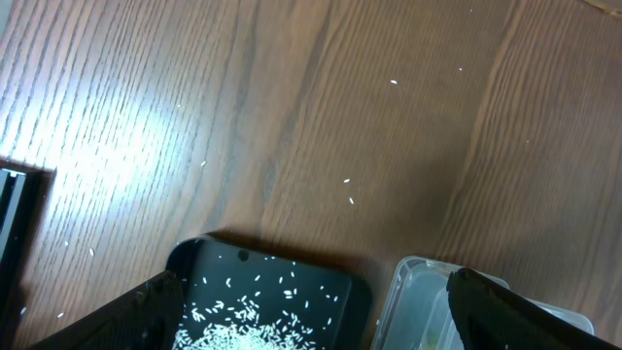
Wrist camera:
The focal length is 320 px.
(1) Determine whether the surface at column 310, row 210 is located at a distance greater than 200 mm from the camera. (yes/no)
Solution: Yes.
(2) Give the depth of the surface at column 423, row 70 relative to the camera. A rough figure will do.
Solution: About 336 mm.
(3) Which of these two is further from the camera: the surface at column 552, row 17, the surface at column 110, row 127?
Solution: The surface at column 552, row 17.
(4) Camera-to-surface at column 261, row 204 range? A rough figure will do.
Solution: About 315 mm.
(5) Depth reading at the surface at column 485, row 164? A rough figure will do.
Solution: About 354 mm.
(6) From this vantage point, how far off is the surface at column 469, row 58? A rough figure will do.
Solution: About 345 mm.
